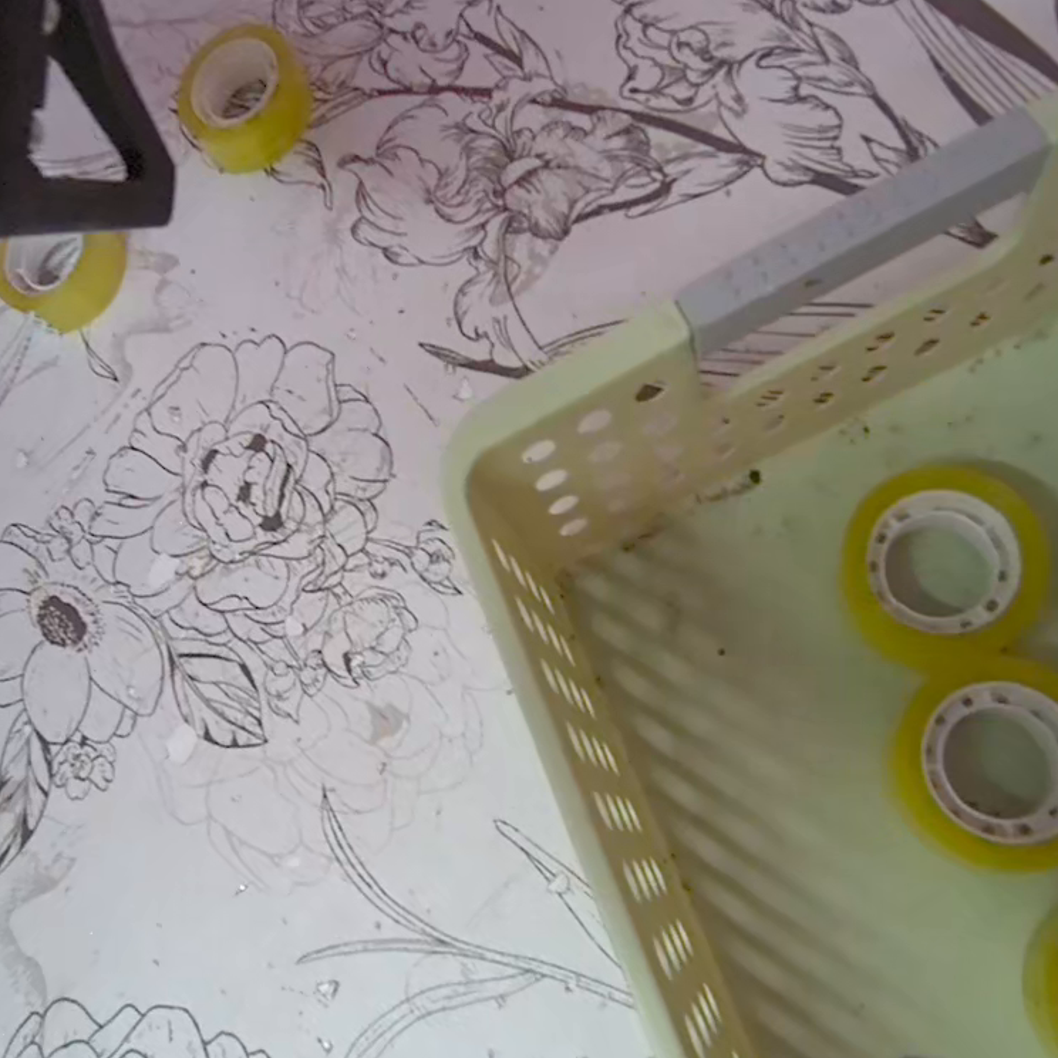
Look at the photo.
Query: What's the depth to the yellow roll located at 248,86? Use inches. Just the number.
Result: 14.6
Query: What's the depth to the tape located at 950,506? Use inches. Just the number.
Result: 10.0
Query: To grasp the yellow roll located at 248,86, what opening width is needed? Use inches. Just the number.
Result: 1.9
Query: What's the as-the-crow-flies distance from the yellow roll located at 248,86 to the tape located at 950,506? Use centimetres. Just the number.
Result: 28.8
